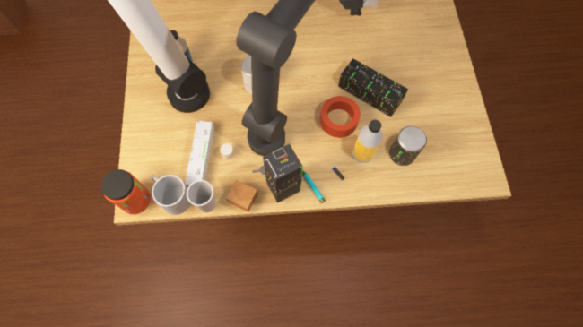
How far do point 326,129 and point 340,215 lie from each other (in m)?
0.766

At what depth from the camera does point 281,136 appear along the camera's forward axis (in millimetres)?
1173

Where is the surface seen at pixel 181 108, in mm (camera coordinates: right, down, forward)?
(-325, -162, 1212)

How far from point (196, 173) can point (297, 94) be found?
389mm

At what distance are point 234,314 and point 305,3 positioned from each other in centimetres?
130.5

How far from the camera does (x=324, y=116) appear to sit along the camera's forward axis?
46.59 inches

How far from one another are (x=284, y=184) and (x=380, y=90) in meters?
0.408

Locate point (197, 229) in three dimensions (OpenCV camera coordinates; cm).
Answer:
(-41.9, 29.7, 184.5)

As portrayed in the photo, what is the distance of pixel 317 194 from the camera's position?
113.4 cm

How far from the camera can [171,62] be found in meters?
1.028

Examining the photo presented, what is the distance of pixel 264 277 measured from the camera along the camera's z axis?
5.824 feet

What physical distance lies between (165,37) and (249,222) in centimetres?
107.4

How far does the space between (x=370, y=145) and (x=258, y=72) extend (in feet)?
1.200

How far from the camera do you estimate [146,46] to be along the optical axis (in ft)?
3.115

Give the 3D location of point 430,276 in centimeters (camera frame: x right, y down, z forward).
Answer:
(58.2, 47.2, 178.7)

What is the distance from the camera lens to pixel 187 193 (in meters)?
1.036

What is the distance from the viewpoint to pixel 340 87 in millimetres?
1268

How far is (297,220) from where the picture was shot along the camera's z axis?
1865 mm
